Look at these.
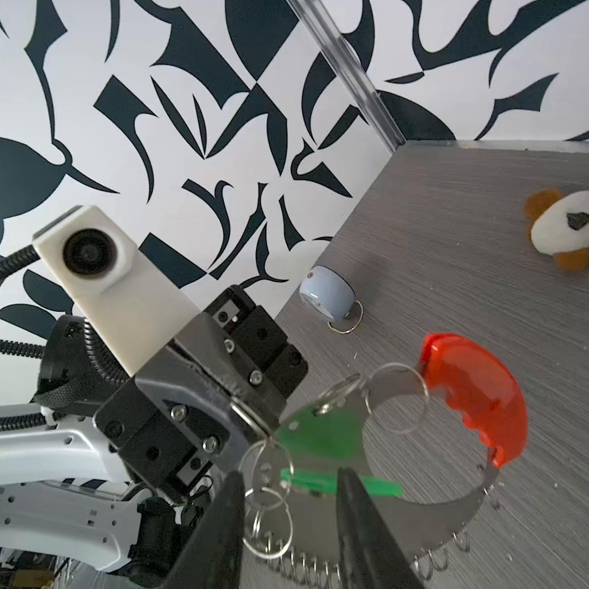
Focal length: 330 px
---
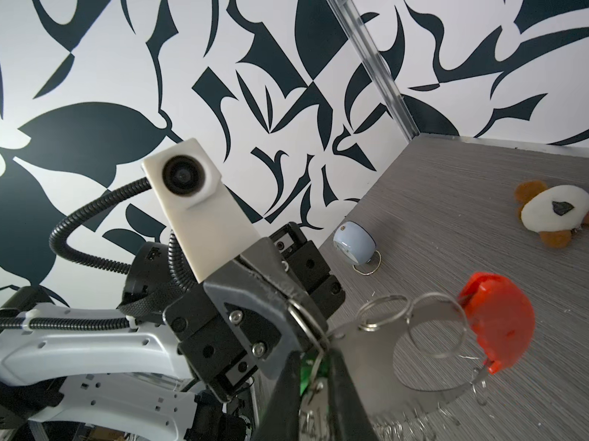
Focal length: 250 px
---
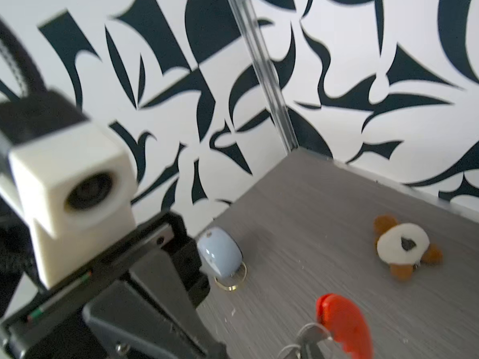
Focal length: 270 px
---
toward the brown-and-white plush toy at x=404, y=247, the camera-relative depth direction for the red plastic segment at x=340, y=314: farther
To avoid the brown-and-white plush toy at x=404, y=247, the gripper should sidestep left.
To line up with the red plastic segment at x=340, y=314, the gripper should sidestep right.
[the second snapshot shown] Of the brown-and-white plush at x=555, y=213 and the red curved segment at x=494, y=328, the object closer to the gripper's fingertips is the red curved segment.
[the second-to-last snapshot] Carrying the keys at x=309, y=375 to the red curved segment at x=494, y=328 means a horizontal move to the right in the frame.
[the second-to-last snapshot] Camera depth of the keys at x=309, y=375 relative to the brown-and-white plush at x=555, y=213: closer.
